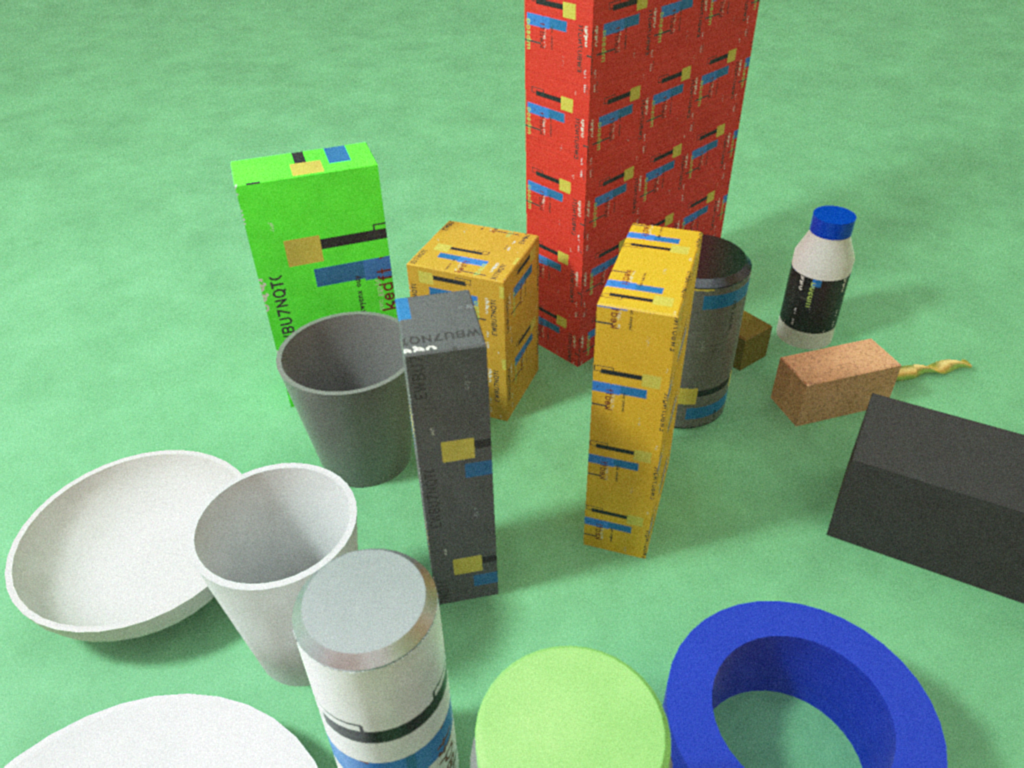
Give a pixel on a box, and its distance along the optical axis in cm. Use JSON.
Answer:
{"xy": [833, 381], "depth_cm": 53.5}

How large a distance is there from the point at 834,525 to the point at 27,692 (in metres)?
0.452

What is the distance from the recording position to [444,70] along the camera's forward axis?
3.908 ft

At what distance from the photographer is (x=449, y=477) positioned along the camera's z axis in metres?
0.383

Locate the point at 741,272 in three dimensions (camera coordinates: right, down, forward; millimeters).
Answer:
(141, -69, 485)

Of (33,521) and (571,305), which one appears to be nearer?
(33,521)

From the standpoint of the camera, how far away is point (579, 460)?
20.93 inches

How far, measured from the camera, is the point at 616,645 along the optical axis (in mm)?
421

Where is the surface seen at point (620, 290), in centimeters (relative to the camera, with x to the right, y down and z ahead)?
(5.2, -4.5, 37.5)

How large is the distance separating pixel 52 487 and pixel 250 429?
0.129m

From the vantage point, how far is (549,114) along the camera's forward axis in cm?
51.2

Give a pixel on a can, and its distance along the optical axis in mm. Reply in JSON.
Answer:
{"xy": [377, 661], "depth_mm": 270}

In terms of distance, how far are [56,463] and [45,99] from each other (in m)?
0.822

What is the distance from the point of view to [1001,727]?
0.382 m

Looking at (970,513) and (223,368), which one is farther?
(223,368)

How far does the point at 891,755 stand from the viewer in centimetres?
33.2

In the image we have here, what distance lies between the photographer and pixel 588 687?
241 mm

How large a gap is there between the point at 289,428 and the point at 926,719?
42.0 cm

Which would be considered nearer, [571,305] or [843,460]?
[843,460]
